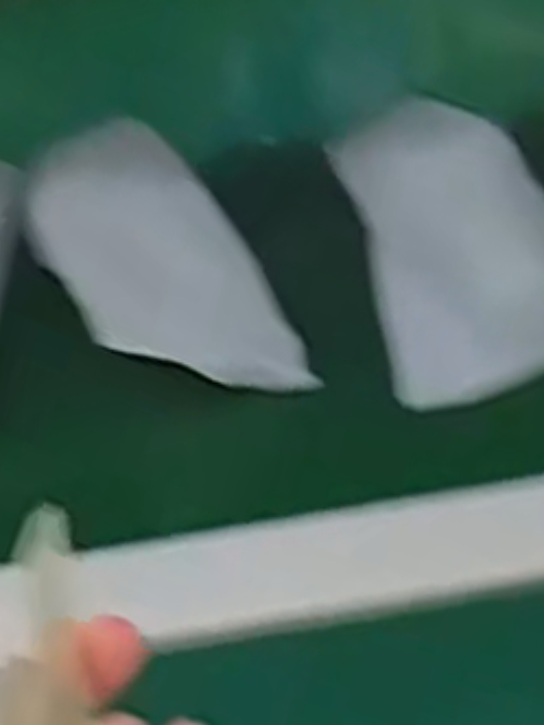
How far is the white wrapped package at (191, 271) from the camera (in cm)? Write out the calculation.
Edge pixels: (98, 125), (286, 392)
Real size ≈ 12.7 cm
Size in pixels = √((286 - 98)² + (392 - 125)²) = 327 px
Focal length ≈ 1410 px
Distance = focal length · real size / size in pixels = 1410 · 12.7 / 327 = 54.8 cm
